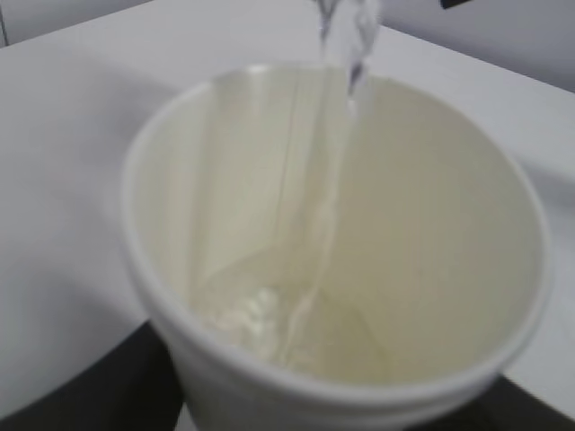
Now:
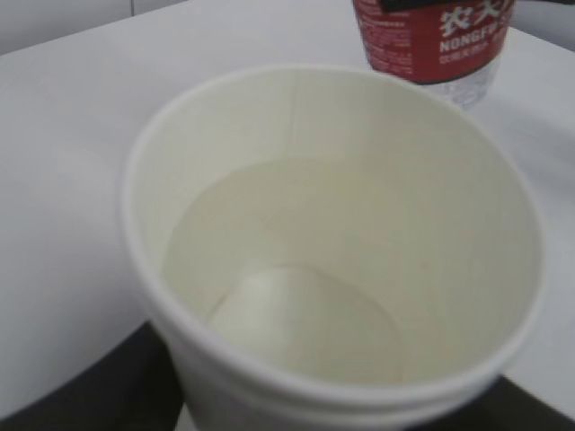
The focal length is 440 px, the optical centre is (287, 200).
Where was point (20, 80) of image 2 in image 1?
out of view
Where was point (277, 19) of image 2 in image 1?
[171, 40]
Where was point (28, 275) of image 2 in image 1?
out of view
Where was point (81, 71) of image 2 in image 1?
out of view
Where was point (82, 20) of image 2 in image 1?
out of view
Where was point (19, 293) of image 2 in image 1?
out of view
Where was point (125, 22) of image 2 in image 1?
out of view
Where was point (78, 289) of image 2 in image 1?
out of view
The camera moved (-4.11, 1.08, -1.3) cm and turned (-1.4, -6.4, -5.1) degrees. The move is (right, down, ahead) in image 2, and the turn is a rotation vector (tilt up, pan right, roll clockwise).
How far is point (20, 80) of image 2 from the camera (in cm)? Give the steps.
Same point in image 1: out of view, so can't triangulate
Depth ~ 31.0 cm
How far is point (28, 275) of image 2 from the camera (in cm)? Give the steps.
Same point in image 1: out of view, so can't triangulate
Depth ~ 20.1 cm
